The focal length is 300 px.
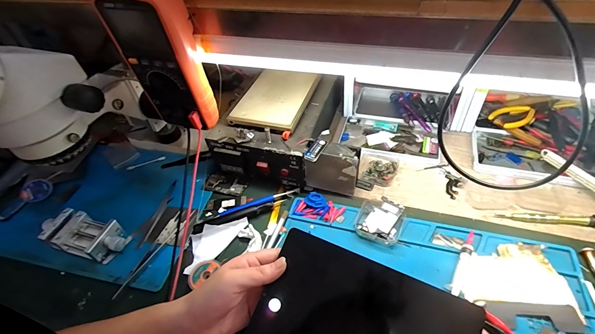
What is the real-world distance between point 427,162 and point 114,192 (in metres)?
0.566

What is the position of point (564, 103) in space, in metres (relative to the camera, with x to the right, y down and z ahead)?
(0.477, -0.113, 0.540)

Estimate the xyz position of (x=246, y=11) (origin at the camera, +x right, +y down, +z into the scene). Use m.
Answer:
(-0.054, -0.162, 0.316)

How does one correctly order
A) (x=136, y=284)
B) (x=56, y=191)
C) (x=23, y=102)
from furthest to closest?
1. (x=56, y=191)
2. (x=136, y=284)
3. (x=23, y=102)

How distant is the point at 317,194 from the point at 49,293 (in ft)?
1.353

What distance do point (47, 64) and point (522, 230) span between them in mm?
635

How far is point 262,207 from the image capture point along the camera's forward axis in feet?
1.574

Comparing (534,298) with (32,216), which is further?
(32,216)

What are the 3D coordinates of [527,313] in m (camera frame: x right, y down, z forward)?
(0.264, 0.169, 0.349)

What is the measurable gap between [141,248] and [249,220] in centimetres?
16.4

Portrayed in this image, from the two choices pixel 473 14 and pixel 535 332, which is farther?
pixel 535 332

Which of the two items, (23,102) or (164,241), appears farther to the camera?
(164,241)

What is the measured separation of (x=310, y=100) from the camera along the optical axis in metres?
0.529

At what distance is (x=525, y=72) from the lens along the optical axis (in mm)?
282

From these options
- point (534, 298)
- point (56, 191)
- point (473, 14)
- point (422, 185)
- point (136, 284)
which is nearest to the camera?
point (473, 14)

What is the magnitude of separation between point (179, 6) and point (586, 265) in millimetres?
568

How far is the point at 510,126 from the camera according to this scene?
1.706 ft

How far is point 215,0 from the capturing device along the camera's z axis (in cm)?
31.9

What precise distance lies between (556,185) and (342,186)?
0.332 m

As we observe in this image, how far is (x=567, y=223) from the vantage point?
42.2 cm

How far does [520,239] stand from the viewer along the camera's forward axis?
0.407m

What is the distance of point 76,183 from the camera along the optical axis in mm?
565

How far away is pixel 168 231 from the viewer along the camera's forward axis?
464 mm
